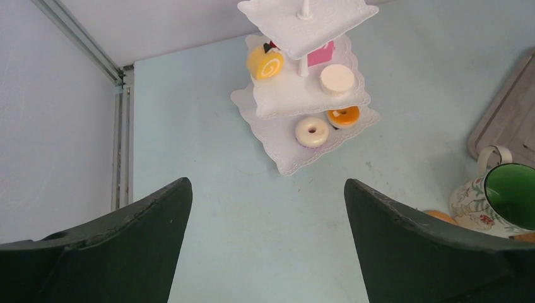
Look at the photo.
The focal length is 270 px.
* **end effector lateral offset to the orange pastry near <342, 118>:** Right by 155 mm.
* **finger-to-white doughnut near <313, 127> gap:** 427 mm.
